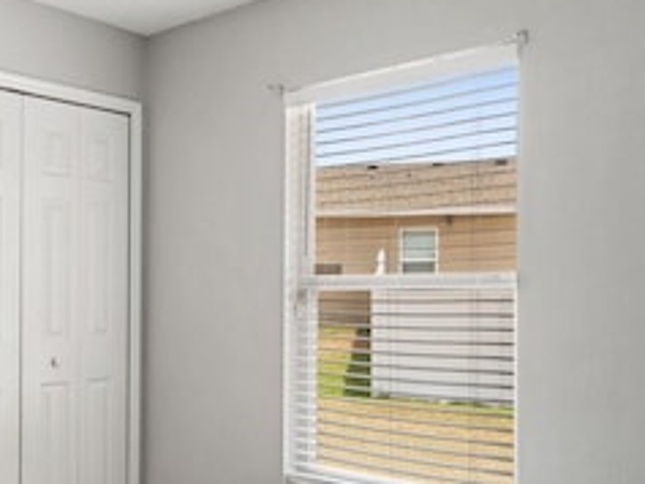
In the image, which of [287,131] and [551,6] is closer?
[551,6]

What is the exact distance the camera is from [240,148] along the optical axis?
3707mm

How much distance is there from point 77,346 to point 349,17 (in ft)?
5.90

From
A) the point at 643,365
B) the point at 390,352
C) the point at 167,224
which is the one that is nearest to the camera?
the point at 643,365

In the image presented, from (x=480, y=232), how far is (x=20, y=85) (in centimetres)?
194

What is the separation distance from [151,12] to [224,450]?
1954mm

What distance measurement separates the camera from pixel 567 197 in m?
2.90

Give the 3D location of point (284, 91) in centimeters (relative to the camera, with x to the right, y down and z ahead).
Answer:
(-18, -62, 359)

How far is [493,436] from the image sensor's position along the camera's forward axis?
10.1 feet

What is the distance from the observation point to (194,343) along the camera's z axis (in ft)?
12.5

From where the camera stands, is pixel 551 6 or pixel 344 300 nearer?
pixel 551 6

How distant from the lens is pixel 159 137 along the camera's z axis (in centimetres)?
400

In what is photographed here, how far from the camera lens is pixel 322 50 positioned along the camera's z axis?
348cm

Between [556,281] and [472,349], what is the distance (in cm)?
40

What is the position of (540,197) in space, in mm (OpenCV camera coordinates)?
(669, -138, 2957)

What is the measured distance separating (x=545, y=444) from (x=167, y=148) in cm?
208

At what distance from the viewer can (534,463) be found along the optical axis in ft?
9.53

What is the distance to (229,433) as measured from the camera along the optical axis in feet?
12.1

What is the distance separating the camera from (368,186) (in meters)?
3.44

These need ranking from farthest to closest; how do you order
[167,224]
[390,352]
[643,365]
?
1. [167,224]
2. [390,352]
3. [643,365]

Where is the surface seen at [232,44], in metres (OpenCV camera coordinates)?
(-0.41, -0.86, 3.77)

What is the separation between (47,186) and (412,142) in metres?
1.53
